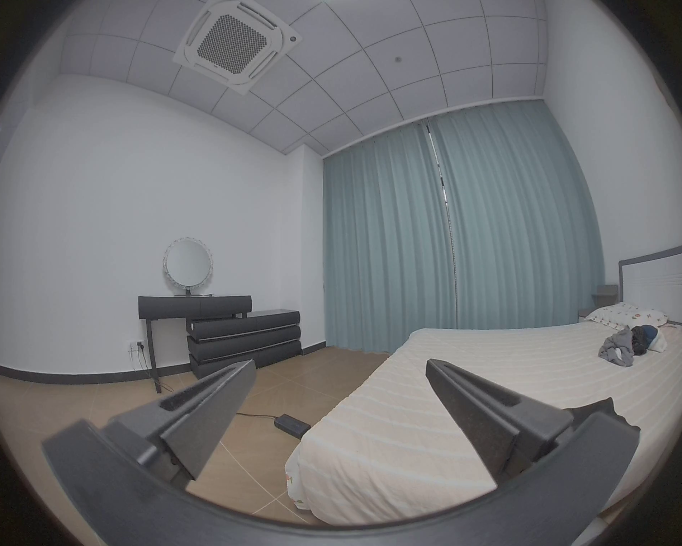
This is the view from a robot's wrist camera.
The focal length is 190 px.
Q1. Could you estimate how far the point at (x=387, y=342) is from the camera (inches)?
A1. Looks like 79.1 inches.

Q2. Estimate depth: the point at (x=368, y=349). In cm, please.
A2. Somewhere near 214.0 centimeters.

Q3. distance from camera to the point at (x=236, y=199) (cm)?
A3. I'd estimate 195.0 centimeters.

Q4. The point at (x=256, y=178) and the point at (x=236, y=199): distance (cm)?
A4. approx 44.7 centimeters

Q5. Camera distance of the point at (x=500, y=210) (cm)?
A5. Somewhere near 141.3 centimeters.

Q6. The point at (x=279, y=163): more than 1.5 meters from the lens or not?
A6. Yes

